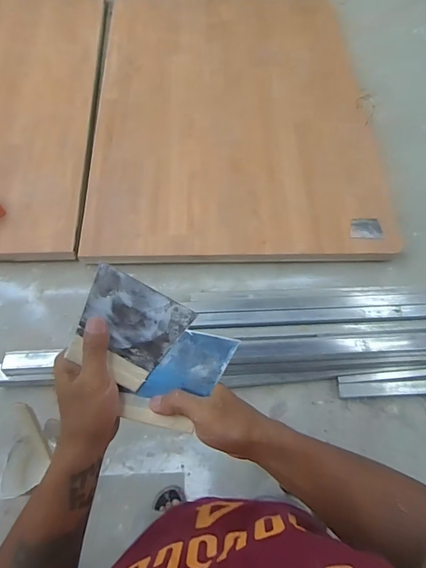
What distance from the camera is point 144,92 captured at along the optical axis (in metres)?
2.14

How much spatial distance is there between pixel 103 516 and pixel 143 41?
246.0 cm

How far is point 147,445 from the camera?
56.76 inches

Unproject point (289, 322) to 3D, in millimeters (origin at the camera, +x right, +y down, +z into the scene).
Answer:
(345, 173, 1724)

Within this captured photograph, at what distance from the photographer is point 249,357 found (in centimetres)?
160.4

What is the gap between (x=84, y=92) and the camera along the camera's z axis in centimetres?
226.6

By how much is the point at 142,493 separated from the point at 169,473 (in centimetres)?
11.2

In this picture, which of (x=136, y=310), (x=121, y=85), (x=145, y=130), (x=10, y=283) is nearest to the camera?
(x=136, y=310)

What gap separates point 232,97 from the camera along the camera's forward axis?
1998 mm

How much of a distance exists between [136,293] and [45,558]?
0.836 ft

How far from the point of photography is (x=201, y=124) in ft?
6.49

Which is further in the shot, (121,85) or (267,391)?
(121,85)

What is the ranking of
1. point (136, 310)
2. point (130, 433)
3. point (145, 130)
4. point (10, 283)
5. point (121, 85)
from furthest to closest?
point (121, 85) > point (145, 130) > point (10, 283) > point (130, 433) > point (136, 310)

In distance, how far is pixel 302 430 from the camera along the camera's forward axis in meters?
1.50

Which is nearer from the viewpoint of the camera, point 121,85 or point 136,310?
point 136,310

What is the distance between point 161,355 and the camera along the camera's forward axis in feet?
1.29

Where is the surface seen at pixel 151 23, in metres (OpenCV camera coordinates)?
(-0.373, -1.585, 2.340)

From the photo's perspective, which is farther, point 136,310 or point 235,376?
point 235,376

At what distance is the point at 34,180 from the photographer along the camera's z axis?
187.7 centimetres

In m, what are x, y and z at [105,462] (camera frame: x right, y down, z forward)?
(-0.395, 0.659, 1.418)

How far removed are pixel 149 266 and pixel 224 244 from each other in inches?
15.34

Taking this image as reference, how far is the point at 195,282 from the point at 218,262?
0.16 meters

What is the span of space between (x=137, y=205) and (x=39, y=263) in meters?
0.52
